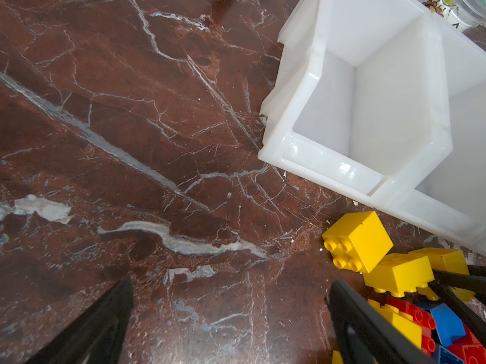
Comparing the glossy yellow studded brick seen at [402, 272] and the yellow lego seen at [357, 240], the object at the smaller distance from the gripper's fingertips is the yellow lego.
Moving the blue lego seen at [450, 328] over to the yellow lego seen at [357, 240] requires a horizontal shift in the frame to the left.
Gripper direction (vertical, image) to get away from the blue lego seen at [450, 328]: up.
